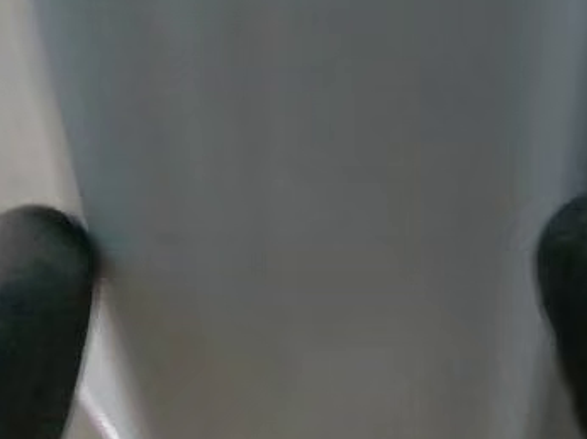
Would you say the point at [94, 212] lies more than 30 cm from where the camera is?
no
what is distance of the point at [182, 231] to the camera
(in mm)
100 mm
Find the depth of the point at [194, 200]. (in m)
0.098 m
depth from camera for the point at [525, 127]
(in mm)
99 mm
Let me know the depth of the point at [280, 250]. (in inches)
4.0 in
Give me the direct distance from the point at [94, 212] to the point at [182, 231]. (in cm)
1.4 cm
